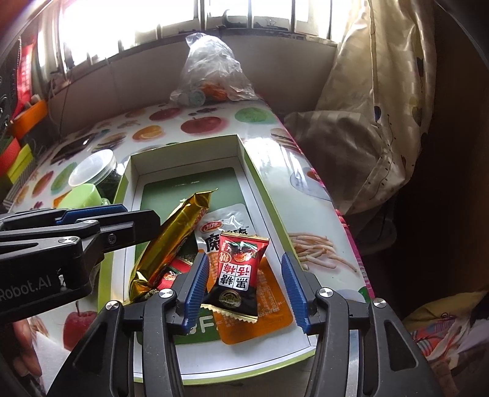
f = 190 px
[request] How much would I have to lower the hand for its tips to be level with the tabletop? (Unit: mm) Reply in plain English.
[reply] The fingertips are 24mm off the tabletop.
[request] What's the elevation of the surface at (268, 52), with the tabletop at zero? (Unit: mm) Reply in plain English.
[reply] The surface at (268, 52) is 135mm above the tabletop.
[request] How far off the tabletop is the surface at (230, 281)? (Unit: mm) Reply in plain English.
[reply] Measured up from the tabletop, the surface at (230, 281) is at 25mm.
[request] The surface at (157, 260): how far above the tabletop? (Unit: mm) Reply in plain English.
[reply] Measured up from the tabletop, the surface at (157, 260) is at 20mm.
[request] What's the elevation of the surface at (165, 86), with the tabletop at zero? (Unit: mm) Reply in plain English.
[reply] Measured up from the tabletop, the surface at (165, 86) is at 49mm.
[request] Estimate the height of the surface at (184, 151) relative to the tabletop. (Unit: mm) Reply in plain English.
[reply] Relative to the tabletop, the height of the surface at (184, 151) is 23mm.
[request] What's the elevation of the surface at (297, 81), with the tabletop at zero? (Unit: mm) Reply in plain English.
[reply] Measured up from the tabletop, the surface at (297, 81) is at 39mm.
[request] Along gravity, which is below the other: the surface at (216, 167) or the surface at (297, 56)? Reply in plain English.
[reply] Of the surface at (216, 167) and the surface at (297, 56), the surface at (216, 167) is lower.
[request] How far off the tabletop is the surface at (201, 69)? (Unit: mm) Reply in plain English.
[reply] The surface at (201, 69) is 99mm above the tabletop.
